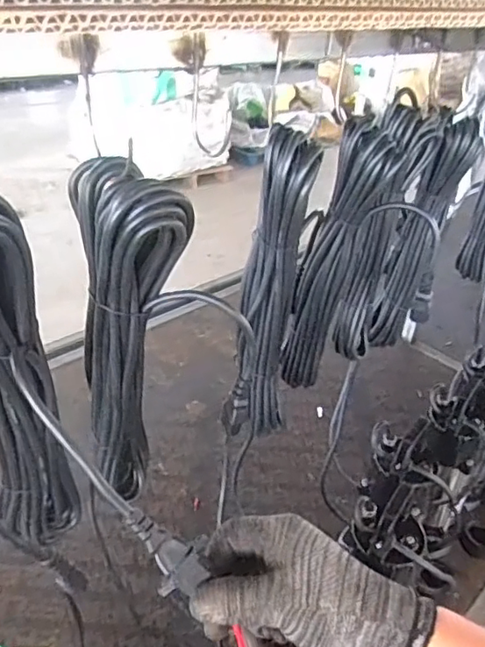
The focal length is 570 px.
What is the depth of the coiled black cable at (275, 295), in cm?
61.7
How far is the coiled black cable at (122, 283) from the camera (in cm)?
49.5
